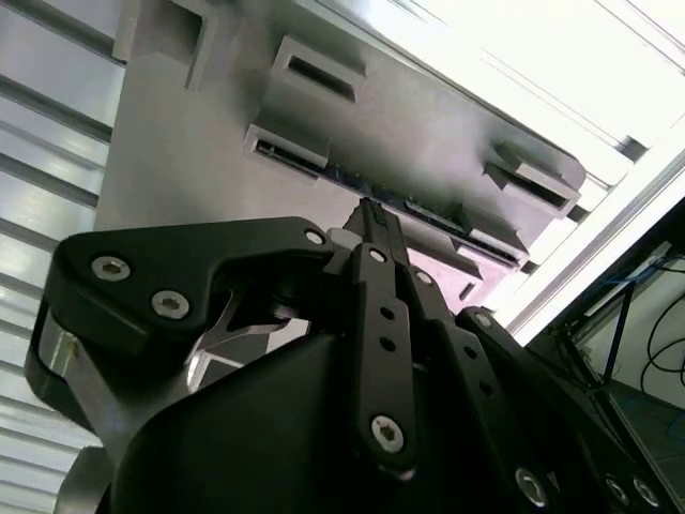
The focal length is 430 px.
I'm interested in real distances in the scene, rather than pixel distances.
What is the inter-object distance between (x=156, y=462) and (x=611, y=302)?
1278 millimetres

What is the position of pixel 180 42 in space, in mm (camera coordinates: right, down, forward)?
(-65, -85, 170)

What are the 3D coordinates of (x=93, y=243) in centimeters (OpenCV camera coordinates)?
(-4.7, -0.2, 7.9)

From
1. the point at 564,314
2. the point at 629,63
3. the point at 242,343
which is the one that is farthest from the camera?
the point at 564,314

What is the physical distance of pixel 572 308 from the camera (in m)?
1.20

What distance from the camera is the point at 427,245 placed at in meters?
0.23

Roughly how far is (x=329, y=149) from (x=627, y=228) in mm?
170

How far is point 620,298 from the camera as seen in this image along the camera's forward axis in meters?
1.13

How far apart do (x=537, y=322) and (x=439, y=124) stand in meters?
0.15

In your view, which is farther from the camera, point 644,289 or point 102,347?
point 644,289

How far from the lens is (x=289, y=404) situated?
0.07 metres

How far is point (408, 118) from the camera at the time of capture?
0.19 meters

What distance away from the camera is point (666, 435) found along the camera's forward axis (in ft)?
5.41

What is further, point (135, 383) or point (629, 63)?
point (629, 63)

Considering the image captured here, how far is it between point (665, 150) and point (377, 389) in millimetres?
216

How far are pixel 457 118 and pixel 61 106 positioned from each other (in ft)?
0.61

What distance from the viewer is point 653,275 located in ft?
3.56

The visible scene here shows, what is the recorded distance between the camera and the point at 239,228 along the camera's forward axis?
0.11 m

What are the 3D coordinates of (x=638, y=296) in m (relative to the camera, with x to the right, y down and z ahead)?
(0.798, 0.114, 1.126)

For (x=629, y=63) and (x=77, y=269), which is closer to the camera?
(x=77, y=269)

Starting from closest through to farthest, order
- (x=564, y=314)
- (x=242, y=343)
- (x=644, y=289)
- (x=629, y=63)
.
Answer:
(x=629, y=63)
(x=242, y=343)
(x=644, y=289)
(x=564, y=314)

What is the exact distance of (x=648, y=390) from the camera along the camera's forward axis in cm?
136.2

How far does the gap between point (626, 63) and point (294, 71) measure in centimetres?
14.6
